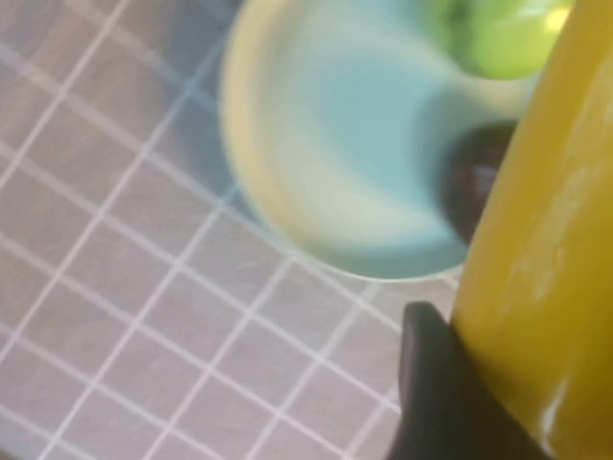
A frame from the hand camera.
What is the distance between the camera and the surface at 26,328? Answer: ~299 mm
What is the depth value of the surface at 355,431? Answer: ~339 mm
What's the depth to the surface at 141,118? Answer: ~298 mm
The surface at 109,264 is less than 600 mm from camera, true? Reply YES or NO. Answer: YES
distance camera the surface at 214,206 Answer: ~308 mm
